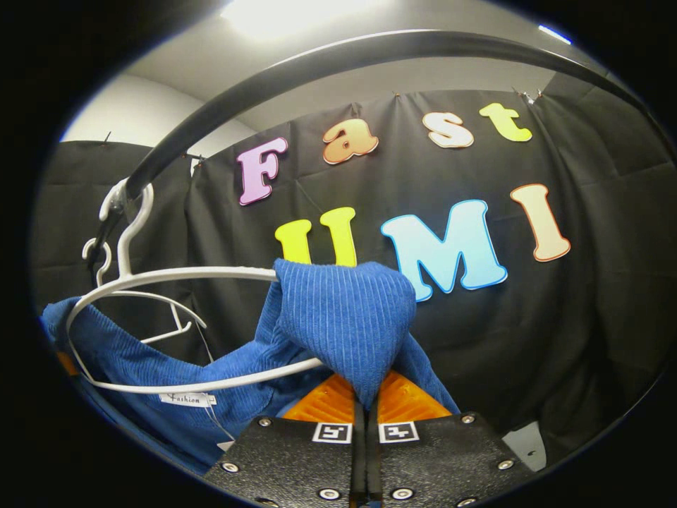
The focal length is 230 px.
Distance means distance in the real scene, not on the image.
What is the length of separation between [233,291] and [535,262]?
1.09 m

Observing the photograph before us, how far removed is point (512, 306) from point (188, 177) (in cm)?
163.4

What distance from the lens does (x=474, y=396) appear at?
0.51 metres

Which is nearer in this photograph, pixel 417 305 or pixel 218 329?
pixel 417 305

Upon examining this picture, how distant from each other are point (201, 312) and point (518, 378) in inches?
51.10

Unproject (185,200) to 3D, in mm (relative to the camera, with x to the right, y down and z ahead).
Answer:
(-836, -324, 981)

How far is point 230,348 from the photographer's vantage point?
784mm

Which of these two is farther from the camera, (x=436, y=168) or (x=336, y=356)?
(x=436, y=168)

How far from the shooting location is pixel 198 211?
96.6cm

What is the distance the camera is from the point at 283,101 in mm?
1899

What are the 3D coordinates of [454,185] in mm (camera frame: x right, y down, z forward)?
(373, -262, 641)

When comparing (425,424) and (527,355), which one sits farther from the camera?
(527,355)

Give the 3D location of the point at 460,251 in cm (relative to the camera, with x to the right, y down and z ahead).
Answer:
(36.3, -1.0, 60.5)

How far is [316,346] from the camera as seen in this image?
105mm

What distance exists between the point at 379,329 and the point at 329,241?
2.200 ft

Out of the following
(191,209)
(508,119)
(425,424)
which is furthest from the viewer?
(191,209)

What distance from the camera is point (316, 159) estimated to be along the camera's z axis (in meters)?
0.83

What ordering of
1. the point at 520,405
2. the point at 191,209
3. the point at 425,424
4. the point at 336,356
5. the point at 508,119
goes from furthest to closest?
the point at 191,209, the point at 508,119, the point at 520,405, the point at 336,356, the point at 425,424

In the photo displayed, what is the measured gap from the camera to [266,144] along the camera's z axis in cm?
93.3

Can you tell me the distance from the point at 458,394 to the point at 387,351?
28.55 inches

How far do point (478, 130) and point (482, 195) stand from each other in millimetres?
339

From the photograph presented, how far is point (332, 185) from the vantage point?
0.79 metres

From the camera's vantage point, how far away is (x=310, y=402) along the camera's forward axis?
0.09 m
